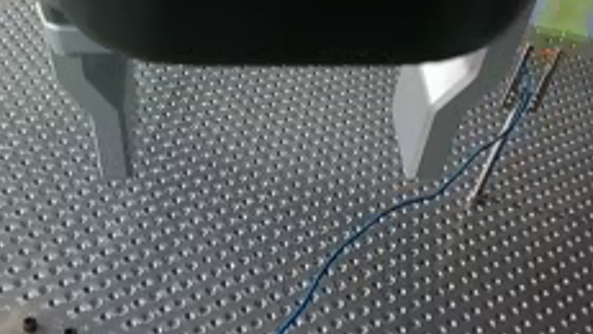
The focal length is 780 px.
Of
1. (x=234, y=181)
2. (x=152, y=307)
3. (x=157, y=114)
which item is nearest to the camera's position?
(x=152, y=307)

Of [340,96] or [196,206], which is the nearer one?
[196,206]

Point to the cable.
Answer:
(358, 235)

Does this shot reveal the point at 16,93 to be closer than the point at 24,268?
No

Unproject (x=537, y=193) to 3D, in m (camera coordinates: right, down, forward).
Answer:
(0.234, 0.026, 0.797)

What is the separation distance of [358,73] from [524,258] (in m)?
0.294

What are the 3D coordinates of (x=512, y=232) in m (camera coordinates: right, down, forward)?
(0.195, 0.059, 0.742)

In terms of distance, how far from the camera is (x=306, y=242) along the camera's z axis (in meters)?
0.674

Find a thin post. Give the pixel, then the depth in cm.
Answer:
[504,132], 70.1 cm

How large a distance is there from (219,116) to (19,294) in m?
0.295

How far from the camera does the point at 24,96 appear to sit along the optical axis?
744mm

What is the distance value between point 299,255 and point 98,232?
16.7 centimetres

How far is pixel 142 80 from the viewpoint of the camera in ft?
2.647

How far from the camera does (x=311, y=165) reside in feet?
2.483

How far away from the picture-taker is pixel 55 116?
73.1cm

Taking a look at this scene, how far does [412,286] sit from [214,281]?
165 millimetres

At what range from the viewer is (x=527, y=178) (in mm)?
812

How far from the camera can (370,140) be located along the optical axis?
810 mm

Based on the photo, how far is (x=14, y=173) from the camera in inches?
25.95
